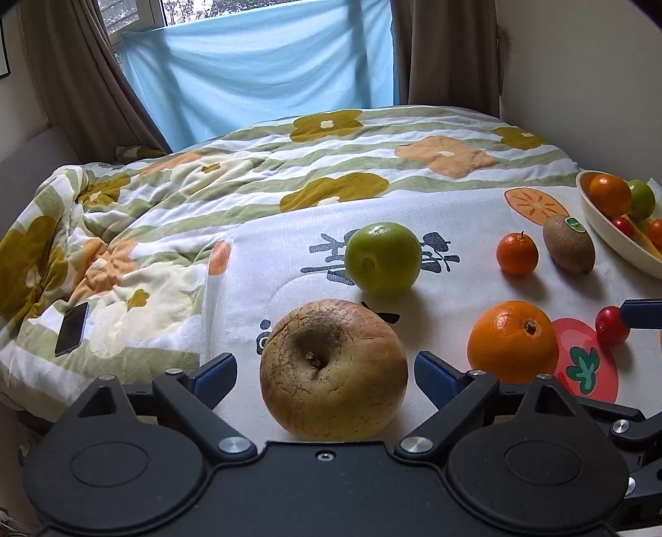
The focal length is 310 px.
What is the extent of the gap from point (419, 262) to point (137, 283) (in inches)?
23.52

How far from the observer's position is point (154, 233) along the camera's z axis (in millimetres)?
712

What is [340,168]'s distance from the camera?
0.754 metres

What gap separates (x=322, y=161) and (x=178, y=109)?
0.975 m

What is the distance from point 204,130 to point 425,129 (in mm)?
1063

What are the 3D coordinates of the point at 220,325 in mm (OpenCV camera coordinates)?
(-77, 28, 216)

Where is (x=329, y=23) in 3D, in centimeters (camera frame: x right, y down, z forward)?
(1.9, -123.0, 104.9)

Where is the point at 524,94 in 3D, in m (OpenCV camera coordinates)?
(0.890, -0.864, 0.967)

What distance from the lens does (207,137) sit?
4.420 ft

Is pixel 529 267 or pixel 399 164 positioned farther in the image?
pixel 399 164

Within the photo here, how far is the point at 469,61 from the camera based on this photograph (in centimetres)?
106.8

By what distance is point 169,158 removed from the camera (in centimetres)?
101.0

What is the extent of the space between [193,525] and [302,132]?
1.145m

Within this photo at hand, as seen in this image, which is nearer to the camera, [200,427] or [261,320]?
[200,427]

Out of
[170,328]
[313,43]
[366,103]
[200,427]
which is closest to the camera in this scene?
[200,427]

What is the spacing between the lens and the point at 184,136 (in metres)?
1.317

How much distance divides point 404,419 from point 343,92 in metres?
1.549

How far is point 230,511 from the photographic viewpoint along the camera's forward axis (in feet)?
0.139

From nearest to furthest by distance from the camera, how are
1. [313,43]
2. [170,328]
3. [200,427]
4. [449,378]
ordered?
[200,427], [449,378], [170,328], [313,43]

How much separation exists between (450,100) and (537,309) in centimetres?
150.3

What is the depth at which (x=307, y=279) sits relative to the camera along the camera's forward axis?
0.804ft

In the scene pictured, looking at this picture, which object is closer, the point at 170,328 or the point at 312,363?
the point at 312,363

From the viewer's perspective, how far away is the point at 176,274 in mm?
571
